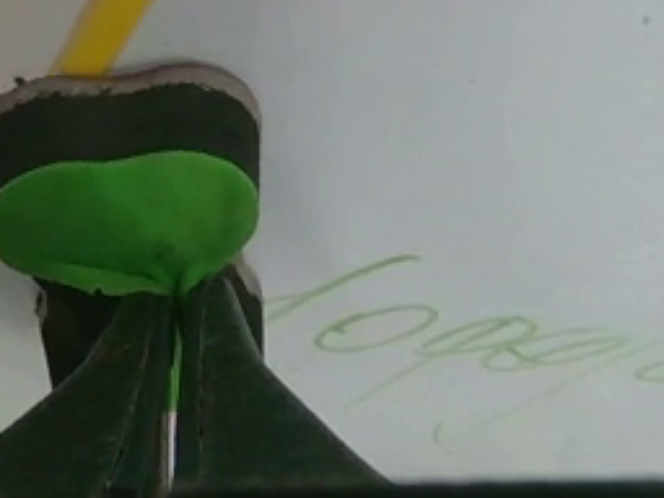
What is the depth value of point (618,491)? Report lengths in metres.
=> 0.036 metres
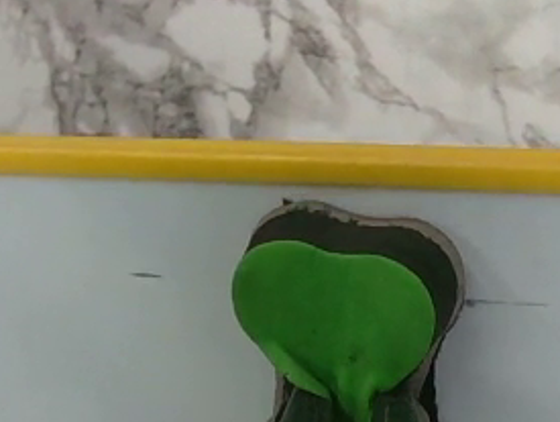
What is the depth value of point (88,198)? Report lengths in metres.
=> 0.154 metres
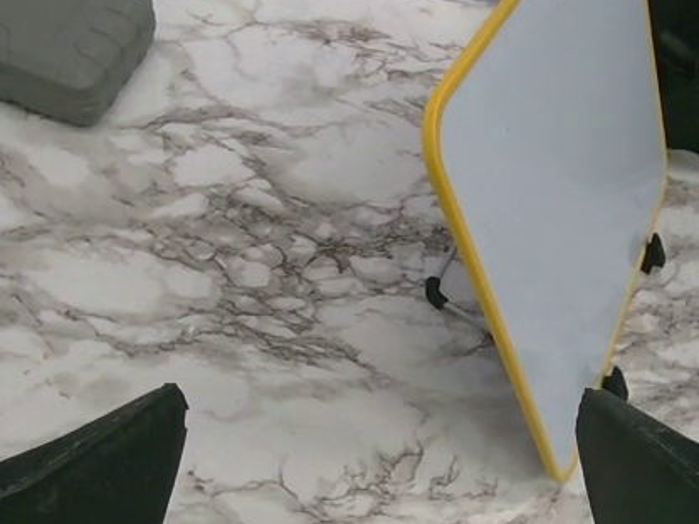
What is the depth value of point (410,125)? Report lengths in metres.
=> 0.593 metres
